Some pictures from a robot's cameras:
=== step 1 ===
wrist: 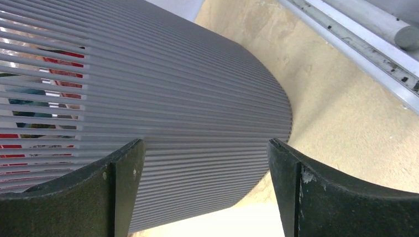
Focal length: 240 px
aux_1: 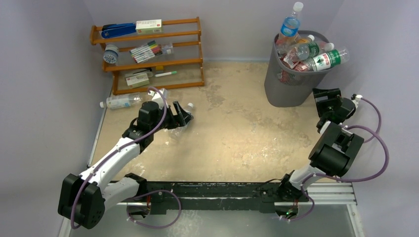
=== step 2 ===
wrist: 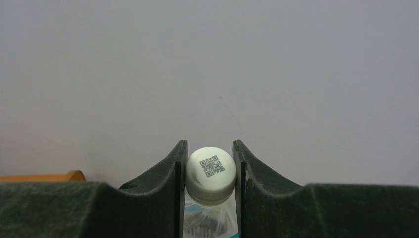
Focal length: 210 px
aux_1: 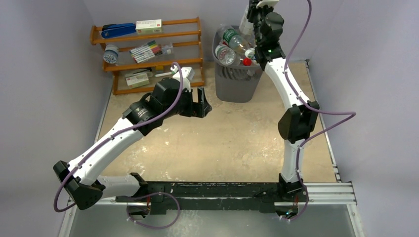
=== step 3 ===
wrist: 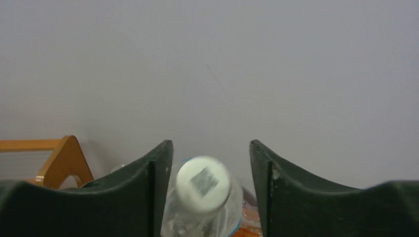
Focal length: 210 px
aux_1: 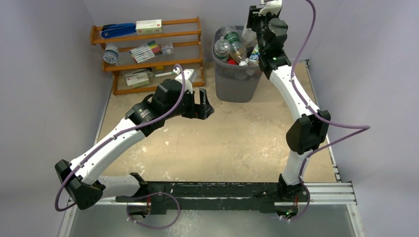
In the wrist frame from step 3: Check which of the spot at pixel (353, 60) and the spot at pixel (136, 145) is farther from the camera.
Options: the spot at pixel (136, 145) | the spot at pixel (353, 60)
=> the spot at pixel (136, 145)
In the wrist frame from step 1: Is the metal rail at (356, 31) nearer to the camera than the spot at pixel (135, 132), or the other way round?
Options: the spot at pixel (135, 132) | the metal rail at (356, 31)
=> the spot at pixel (135, 132)
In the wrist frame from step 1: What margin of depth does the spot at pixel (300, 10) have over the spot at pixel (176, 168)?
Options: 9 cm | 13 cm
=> 9 cm
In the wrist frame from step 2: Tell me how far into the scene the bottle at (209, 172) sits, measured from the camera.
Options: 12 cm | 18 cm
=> 12 cm
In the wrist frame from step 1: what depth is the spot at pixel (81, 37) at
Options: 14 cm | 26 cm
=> 14 cm
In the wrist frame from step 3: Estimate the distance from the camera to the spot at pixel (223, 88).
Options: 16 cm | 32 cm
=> 32 cm
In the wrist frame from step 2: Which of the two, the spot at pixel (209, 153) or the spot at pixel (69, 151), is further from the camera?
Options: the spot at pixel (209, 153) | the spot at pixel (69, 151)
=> the spot at pixel (69, 151)
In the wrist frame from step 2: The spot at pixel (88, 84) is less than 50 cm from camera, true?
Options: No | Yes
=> Yes
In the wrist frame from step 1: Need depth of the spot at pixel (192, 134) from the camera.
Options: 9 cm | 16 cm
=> 16 cm
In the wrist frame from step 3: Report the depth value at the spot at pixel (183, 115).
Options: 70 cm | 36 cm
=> 36 cm
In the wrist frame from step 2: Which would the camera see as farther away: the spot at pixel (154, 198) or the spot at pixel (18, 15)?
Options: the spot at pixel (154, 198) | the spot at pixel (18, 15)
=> the spot at pixel (18, 15)
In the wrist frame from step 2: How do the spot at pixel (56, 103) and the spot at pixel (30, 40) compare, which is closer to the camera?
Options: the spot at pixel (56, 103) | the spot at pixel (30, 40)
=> the spot at pixel (30, 40)
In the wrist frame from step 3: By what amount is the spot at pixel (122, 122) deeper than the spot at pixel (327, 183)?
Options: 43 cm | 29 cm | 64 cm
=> 29 cm
